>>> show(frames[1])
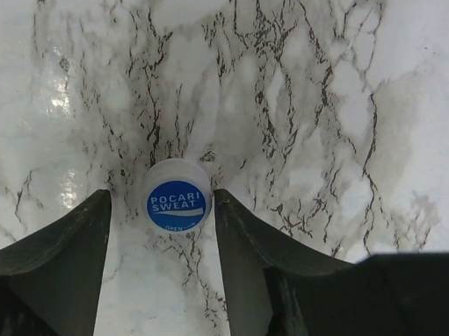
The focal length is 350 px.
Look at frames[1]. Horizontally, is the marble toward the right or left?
left

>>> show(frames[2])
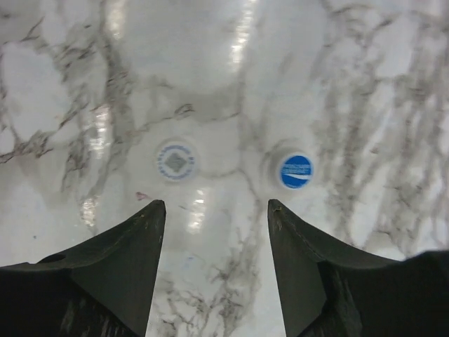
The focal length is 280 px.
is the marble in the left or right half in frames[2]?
left

